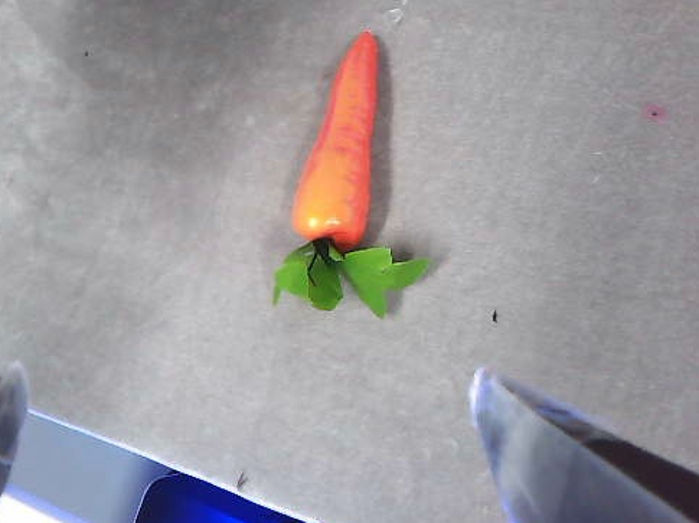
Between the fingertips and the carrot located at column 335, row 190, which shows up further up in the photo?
the carrot located at column 335, row 190
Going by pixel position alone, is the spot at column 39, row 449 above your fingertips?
no
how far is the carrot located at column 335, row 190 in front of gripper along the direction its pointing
8.8 in
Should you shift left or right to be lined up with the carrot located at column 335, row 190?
right
